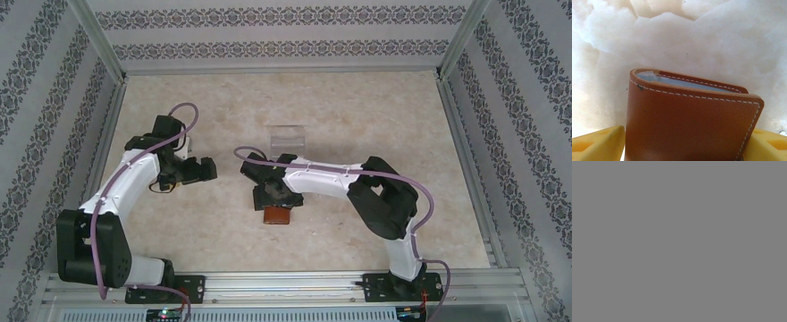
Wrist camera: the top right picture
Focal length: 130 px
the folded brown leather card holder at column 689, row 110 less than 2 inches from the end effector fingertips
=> yes
